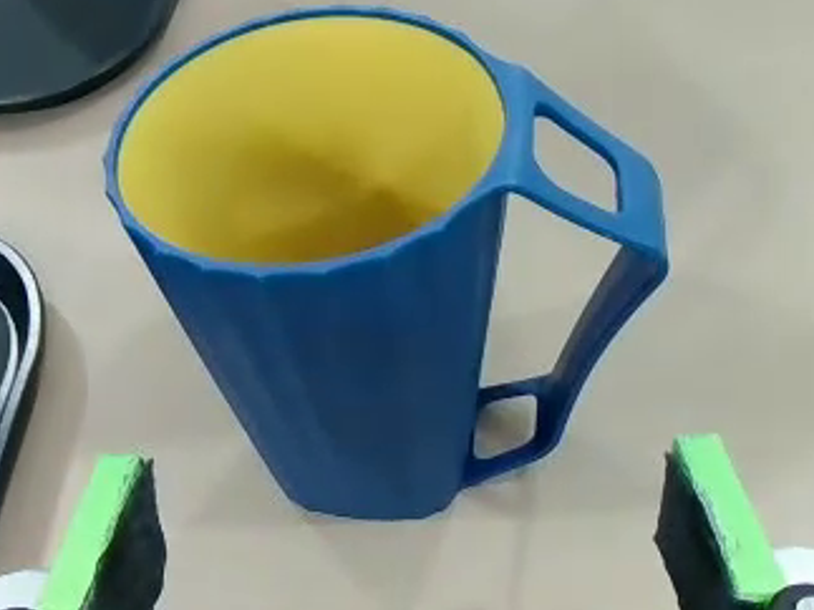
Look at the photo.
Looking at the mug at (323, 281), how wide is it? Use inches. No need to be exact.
4 inches

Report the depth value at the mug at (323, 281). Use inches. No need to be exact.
6 inches

